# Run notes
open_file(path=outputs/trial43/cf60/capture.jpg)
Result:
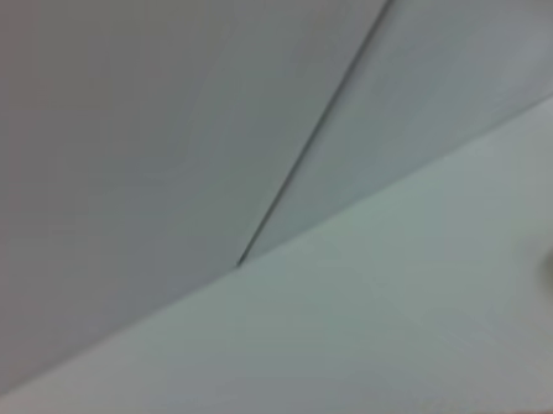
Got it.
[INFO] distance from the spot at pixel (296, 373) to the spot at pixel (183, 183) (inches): 5.6
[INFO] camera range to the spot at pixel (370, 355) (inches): 17.2
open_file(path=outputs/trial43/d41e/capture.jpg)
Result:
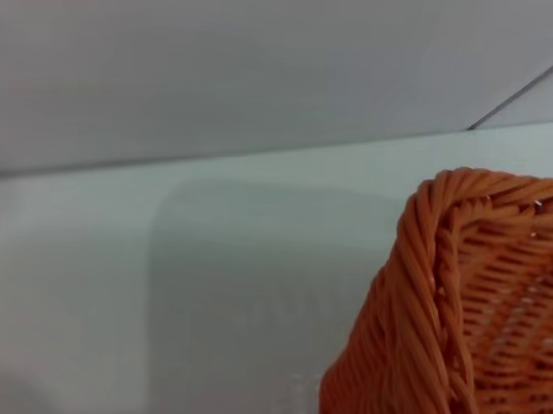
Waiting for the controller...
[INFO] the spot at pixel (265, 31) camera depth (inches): 10.7
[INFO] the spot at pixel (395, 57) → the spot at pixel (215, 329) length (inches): 5.4
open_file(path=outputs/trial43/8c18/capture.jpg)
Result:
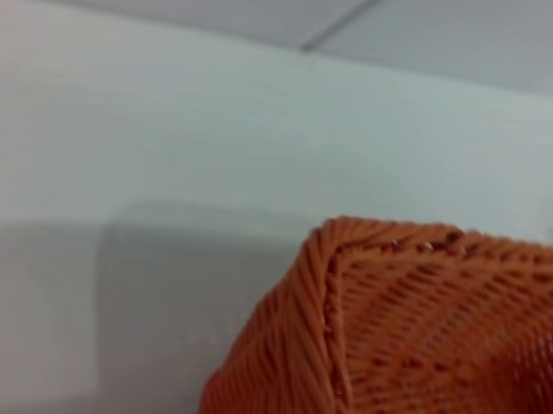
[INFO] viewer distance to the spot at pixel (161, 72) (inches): 14.4
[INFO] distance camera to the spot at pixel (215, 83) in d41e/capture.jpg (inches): 11.7
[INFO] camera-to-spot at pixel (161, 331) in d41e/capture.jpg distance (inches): 12.3
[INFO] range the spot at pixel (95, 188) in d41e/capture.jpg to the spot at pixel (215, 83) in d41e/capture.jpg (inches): 2.9
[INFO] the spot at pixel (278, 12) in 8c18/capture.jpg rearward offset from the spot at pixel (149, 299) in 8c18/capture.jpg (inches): 3.0
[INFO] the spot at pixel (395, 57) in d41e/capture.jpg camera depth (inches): 12.6
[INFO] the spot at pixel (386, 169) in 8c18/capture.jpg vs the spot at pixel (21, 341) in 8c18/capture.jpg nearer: spot at pixel (21, 341) in 8c18/capture.jpg
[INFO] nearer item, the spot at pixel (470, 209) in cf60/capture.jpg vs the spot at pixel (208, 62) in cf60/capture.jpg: spot at pixel (208, 62) in cf60/capture.jpg
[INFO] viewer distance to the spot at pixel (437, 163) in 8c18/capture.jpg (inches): 19.2
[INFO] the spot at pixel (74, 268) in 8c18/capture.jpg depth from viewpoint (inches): 11.8
